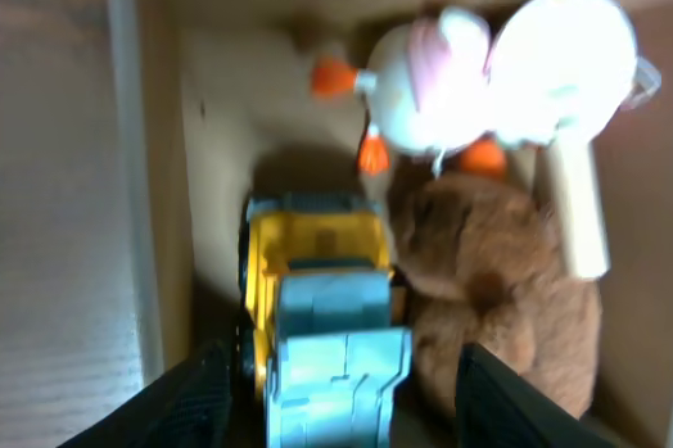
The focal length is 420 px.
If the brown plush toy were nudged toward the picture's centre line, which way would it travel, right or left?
left
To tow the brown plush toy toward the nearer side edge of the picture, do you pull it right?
yes
